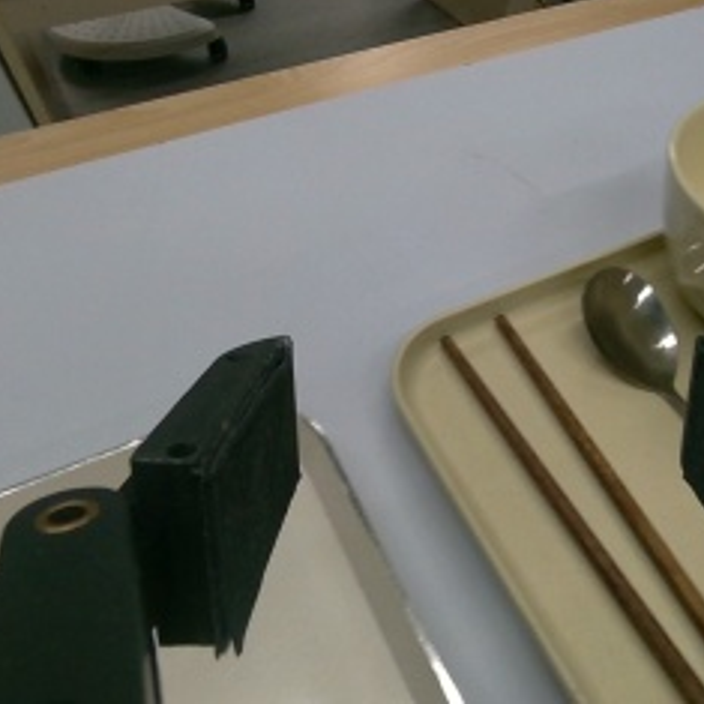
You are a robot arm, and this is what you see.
The physical width of the metal spoon @ (627, 322) comes out to 1.1 in.
Measured end to end, the metal spoon @ (627, 322) is approximately 2.1 in.
Looking through the camera, the metal spoon @ (627, 322) is about 9.5 in away.
